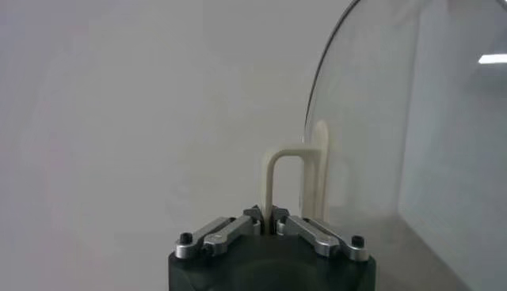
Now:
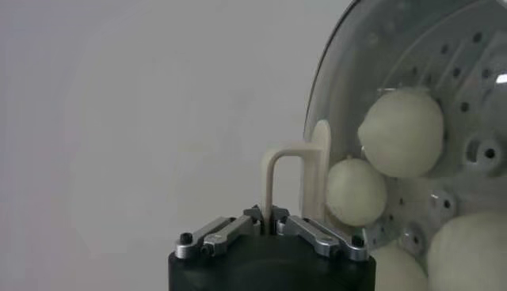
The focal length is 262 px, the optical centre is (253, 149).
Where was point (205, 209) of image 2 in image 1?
[241, 44]
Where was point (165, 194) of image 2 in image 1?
[204, 30]
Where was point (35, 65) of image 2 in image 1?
out of view
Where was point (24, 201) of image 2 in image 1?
[85, 47]
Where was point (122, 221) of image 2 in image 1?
[167, 61]
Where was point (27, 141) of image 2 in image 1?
out of view
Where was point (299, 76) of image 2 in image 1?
out of view
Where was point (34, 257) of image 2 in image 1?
[98, 101]
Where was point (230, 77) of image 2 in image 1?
out of view
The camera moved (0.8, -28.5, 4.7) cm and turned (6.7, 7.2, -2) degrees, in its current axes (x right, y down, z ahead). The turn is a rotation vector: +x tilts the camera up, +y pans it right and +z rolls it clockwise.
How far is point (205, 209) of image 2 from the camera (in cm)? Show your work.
Match in image 1: (241, 44)
Lens distortion: small
Corrected for the turn = (241, 44) rotated by (-6.7, -7.2, 2) degrees = (212, 76)
Shift in y = 76 - 209 = -133 px
Pixels from centre = 76 - 149 = -73 px
Depth = (focal length * move down - pixels from centre * move ahead) / shift = (262 * (-28.5) - (-73) * 4.7) / (-133) = (-7467 - (-343.1)) / (-133) = -7123.9 / (-133) = 53.6 cm
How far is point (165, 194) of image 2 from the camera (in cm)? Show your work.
Match in image 1: (204, 30)
Lens distortion: small
Corrected for the turn = (204, 30) rotated by (-6.7, -7.2, 2) degrees = (176, 60)
Shift in y = 60 - 194 = -134 px
Pixels from centre = 60 - 149 = -89 px
Depth = (focal length * move down - pixels from centre * move ahead) / shift = (262 * (-28.5) - (-89) * 4.7) / (-134) = (-7467 - (-418.3)) / (-134) = -7048.7 / (-134) = 52.6 cm
